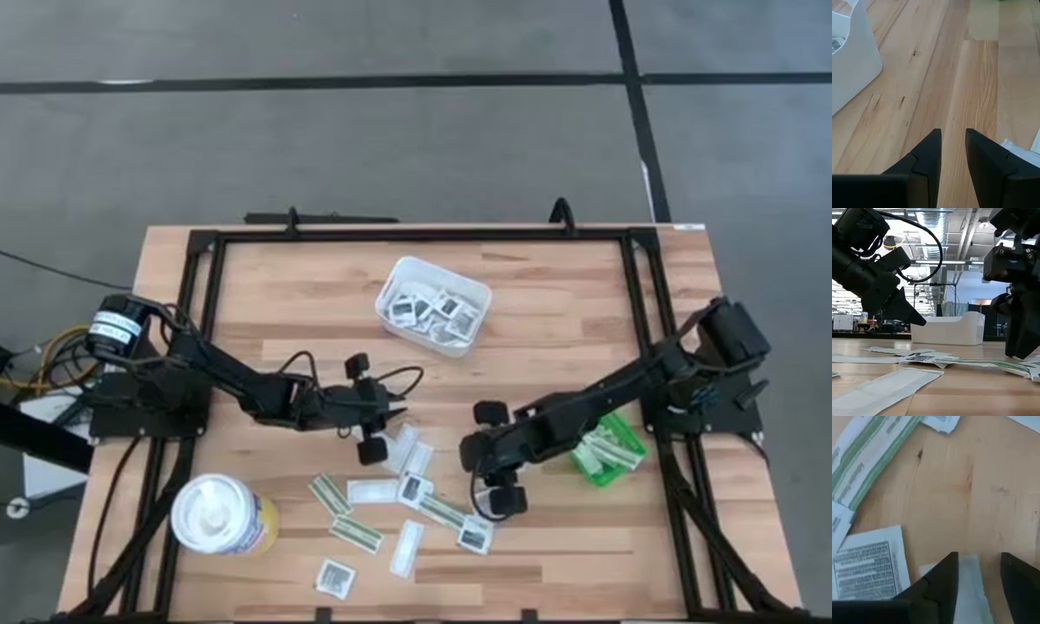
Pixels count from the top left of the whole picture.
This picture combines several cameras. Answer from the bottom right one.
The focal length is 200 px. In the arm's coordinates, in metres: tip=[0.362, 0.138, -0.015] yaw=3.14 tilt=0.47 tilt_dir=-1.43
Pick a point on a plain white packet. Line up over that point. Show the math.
Plain white packet: at (971, 592)
Spot straight below the gripper: (982, 558)
Gap right in the picture: about -0.006 m
Gap up in the picture: about -0.019 m
Picture right, in the arm's axes = (cos(yaw), sin(yaw)) = (cos(3.14), sin(3.14)) = (-1.000, 0.002)
Picture up, in the arm's axes = (-sin(yaw), cos(yaw)) = (-0.002, -1.000)
Move = gap right * picture right + gap up * picture up = -0.006 * (-1.000, 0.002) + (-0.019) * (-0.002, -1.000) = (0.006, 0.019) m
Target = tip + move = (0.362, 0.138) + (0.006, 0.019) = (0.368, 0.157) m
Distance to move = sqrt(0.006^2 + 0.019^2) = 0.01992 m
Already lined up (within 0.02 m)? 0.01992 < 0.02, so yes
